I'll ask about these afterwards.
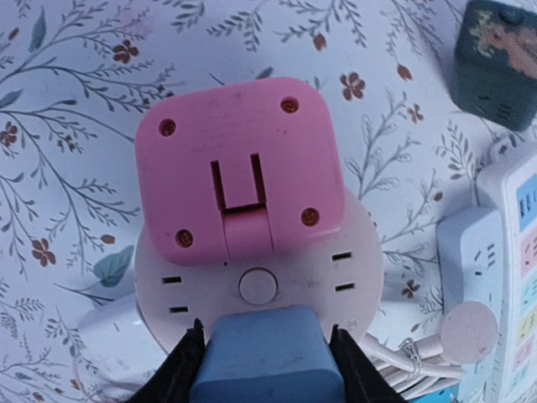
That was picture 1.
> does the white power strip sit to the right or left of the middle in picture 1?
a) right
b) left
a) right
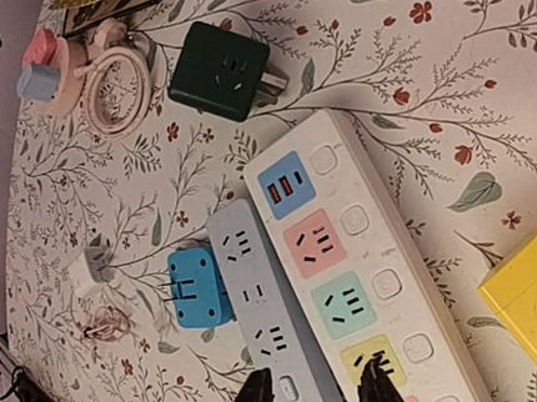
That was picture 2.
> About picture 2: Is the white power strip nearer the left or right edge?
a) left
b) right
b) right
